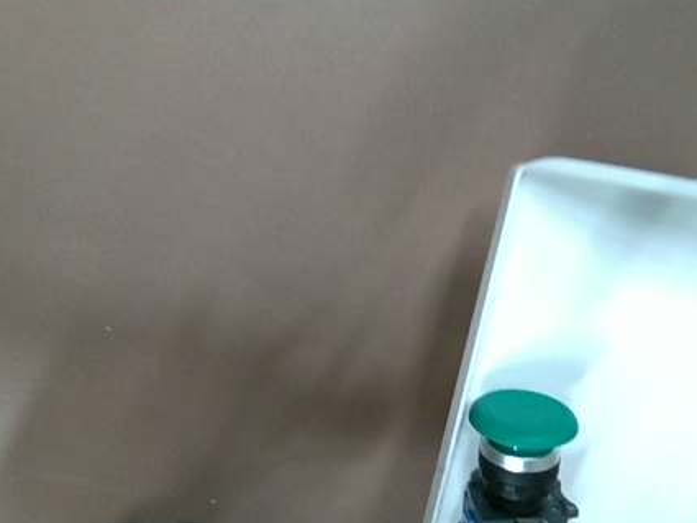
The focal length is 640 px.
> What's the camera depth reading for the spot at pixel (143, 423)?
326 mm.
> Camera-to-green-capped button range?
215 mm.
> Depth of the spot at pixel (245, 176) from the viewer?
306 mm.
